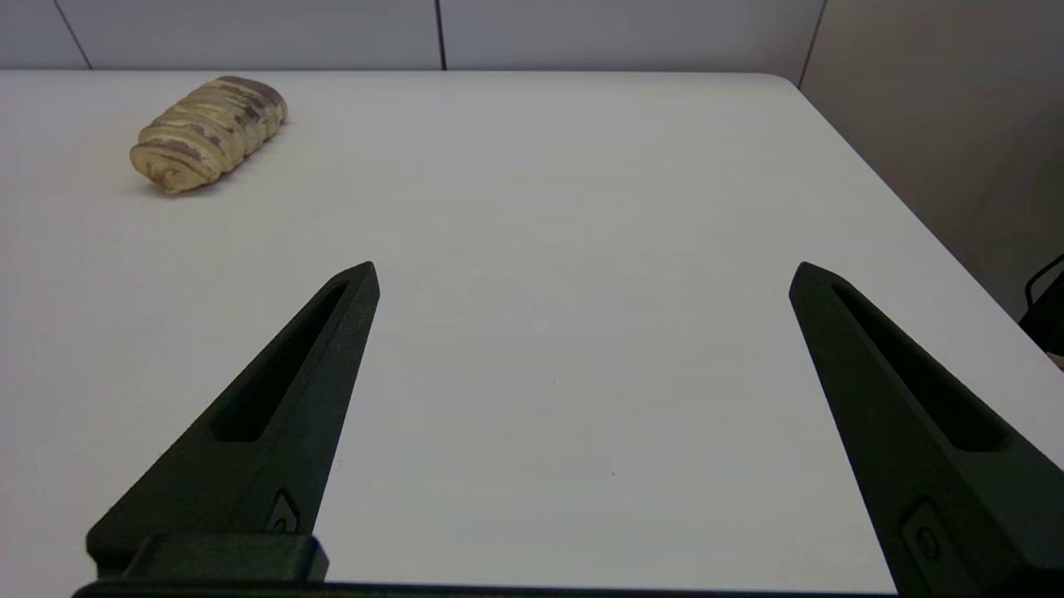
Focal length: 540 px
How long is the bread?
=> 125 millimeters.
What would you say the width of the bread is?
=> 64 millimeters.
What distance is the bread from the camera at?
=> 404 millimeters.
